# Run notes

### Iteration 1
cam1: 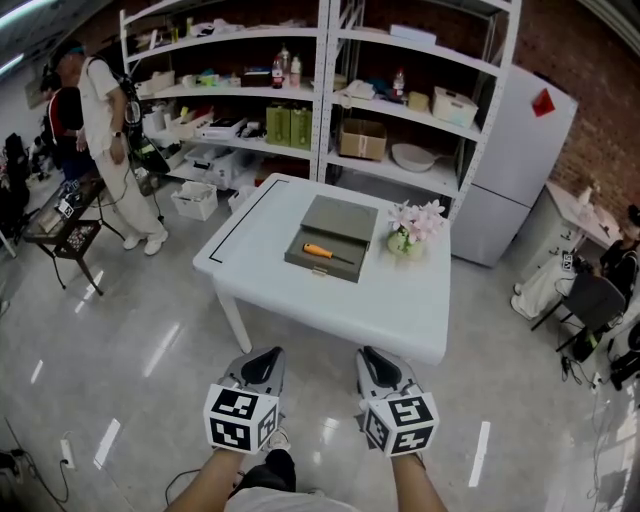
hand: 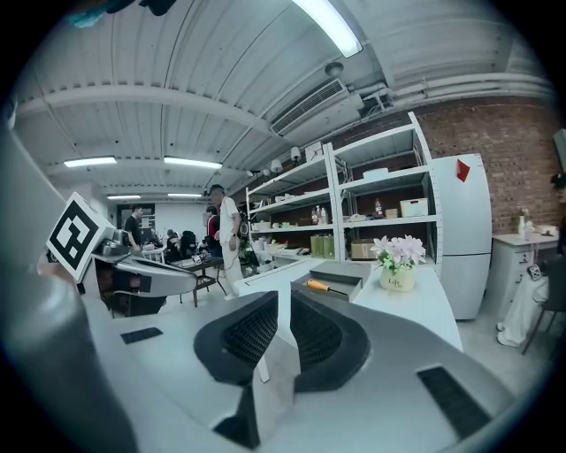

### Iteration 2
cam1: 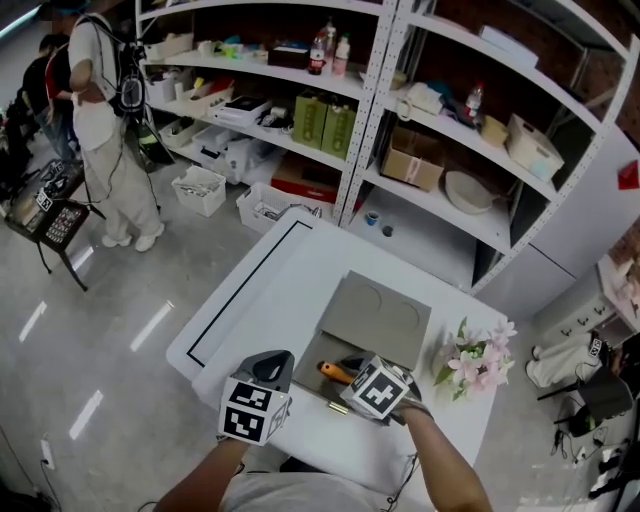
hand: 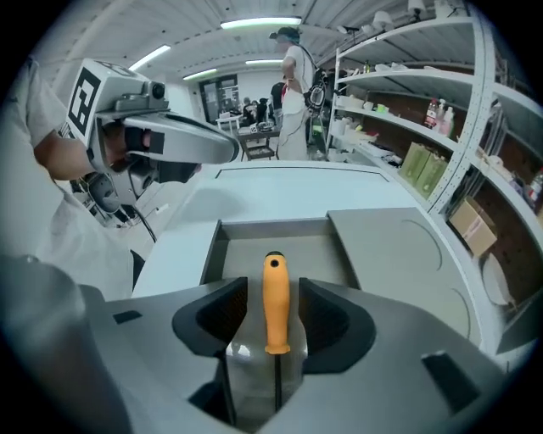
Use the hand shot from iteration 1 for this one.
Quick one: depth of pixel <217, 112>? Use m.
I'd estimate 1.41 m.
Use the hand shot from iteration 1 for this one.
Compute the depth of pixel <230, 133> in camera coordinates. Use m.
Roughly 2.15 m from the viewpoint.
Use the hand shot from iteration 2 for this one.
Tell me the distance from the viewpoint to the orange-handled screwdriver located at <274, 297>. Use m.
0.10 m from the camera.
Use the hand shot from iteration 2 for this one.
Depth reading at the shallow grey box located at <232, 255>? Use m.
0.16 m or so.
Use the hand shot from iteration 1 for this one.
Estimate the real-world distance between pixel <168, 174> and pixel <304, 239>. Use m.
About 4.30 m, straight-line.
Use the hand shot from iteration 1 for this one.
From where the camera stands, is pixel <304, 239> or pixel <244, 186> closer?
It looks like pixel <304, 239> is nearer.
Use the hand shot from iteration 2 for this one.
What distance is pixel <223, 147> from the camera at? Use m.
The depth is 0.10 m.
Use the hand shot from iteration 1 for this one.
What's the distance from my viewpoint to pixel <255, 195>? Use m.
Looks like 2.94 m.
